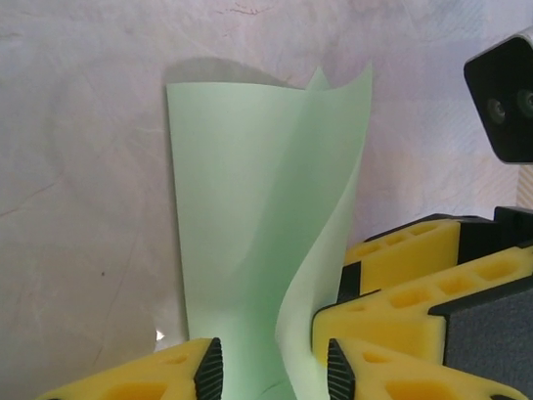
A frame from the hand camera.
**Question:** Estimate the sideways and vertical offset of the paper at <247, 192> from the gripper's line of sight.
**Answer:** left by 7 mm, up by 28 mm

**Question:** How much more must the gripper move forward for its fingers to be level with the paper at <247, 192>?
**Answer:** about 36 mm

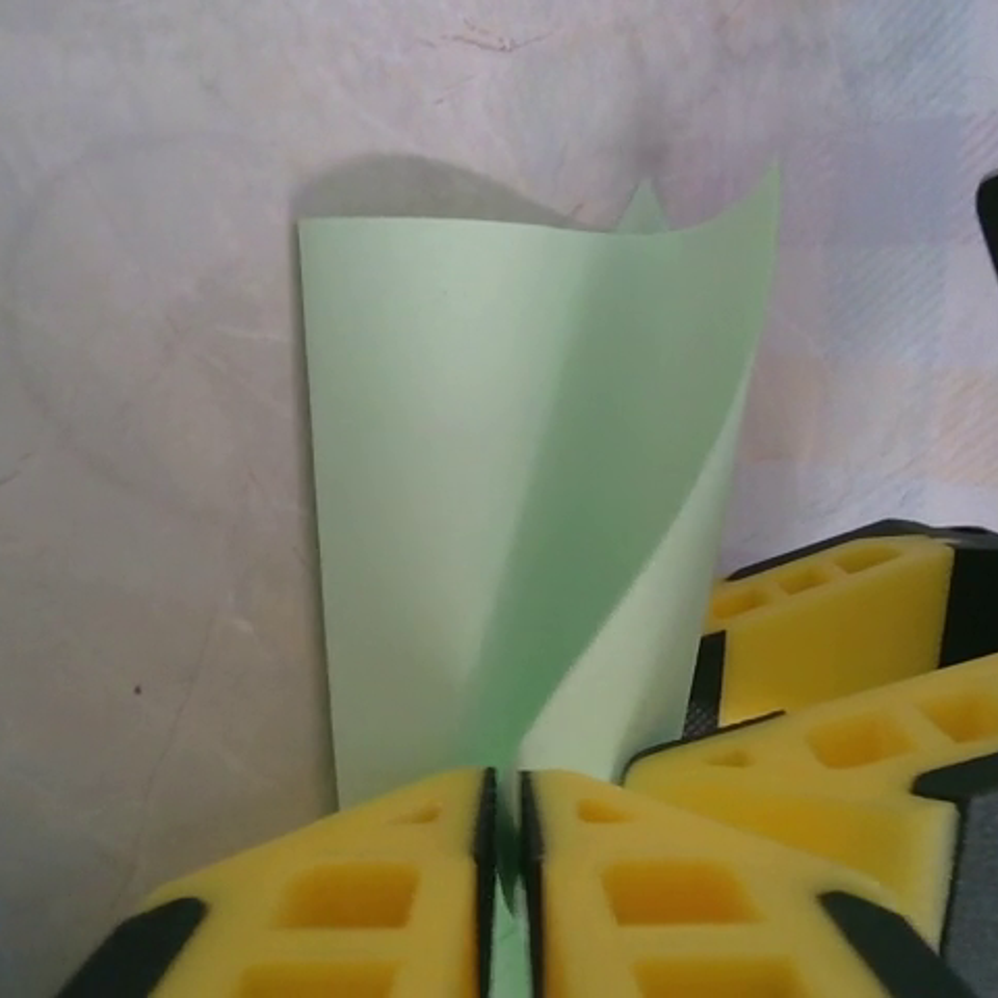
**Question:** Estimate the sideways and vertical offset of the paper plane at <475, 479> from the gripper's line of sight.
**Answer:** left by 4 mm, up by 33 mm

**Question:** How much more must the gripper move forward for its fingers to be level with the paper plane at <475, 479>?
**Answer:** about 19 mm

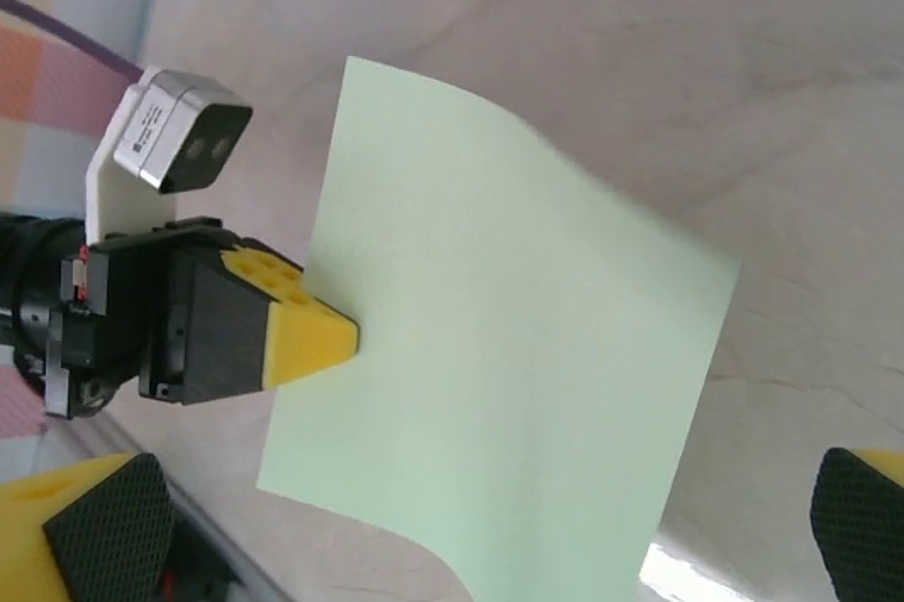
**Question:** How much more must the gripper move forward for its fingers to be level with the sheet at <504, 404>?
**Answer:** about 124 mm

